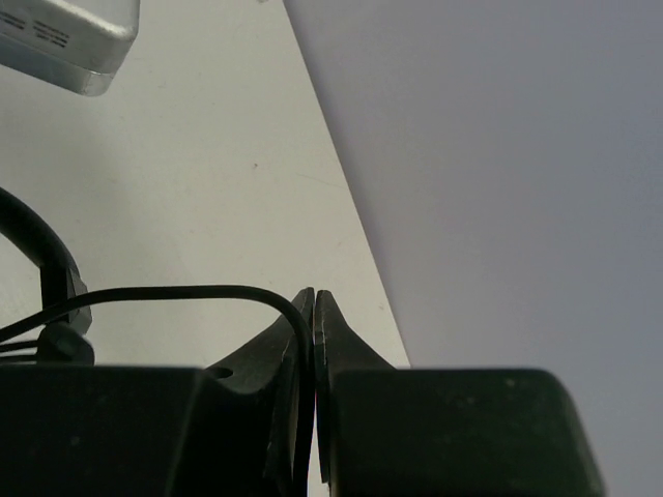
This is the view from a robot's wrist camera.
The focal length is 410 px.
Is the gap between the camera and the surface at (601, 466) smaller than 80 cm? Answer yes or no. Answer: Yes
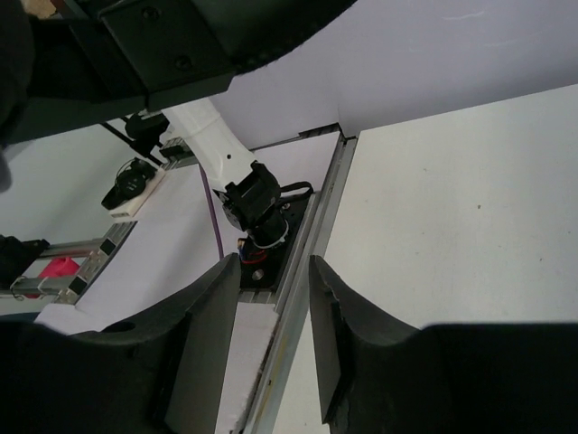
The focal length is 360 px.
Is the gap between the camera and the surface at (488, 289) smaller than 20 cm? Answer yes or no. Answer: No
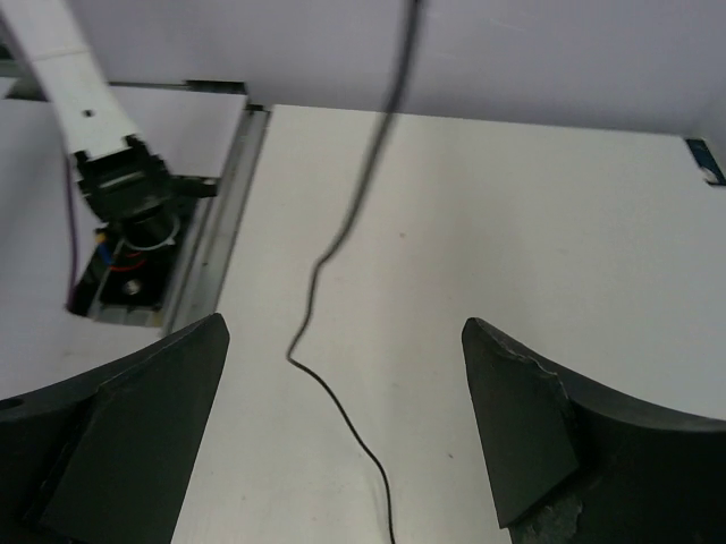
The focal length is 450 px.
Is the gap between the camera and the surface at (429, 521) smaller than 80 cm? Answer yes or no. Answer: Yes
